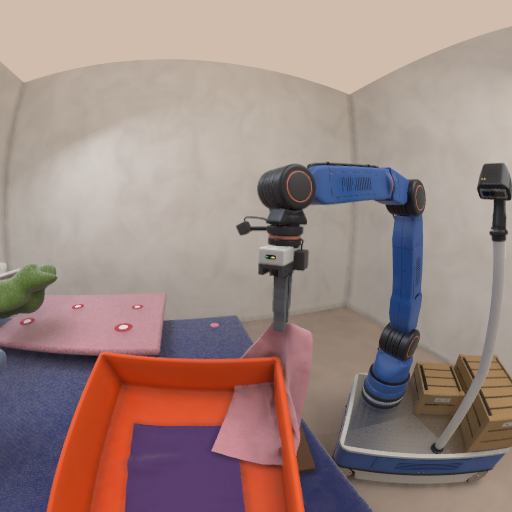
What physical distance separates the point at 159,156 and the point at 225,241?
0.995m

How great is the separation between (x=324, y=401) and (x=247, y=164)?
202.0 cm

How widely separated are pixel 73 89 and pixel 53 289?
2.000 meters

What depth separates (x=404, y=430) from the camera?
625mm

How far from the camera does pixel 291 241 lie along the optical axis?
0.411 m

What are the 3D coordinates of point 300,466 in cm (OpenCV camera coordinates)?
(11.8, 55.8, 43.1)

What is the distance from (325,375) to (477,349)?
123.8 cm

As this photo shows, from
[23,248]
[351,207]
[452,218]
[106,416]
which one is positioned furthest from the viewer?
[351,207]

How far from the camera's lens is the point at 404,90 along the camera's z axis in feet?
4.998

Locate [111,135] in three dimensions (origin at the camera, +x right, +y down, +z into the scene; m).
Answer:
(-1.306, -1.089, 1.626)

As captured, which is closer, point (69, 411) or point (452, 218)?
point (69, 411)

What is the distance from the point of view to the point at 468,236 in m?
1.224

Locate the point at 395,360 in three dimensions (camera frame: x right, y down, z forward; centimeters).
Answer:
(56.7, 42.5, 76.4)

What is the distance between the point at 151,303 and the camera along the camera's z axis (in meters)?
1.362

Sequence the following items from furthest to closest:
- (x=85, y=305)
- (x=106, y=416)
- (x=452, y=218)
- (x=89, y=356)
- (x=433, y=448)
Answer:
1. (x=452, y=218)
2. (x=85, y=305)
3. (x=89, y=356)
4. (x=433, y=448)
5. (x=106, y=416)

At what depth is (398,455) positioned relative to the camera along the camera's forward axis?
51.4 centimetres

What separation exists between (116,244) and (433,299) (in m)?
2.801

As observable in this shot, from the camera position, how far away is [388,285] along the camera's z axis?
2.069 m

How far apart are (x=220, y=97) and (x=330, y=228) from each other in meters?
1.792

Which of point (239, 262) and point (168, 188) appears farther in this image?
point (239, 262)

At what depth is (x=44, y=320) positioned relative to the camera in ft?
2.988

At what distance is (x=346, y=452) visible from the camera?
0.609 m

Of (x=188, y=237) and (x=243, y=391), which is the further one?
(x=188, y=237)
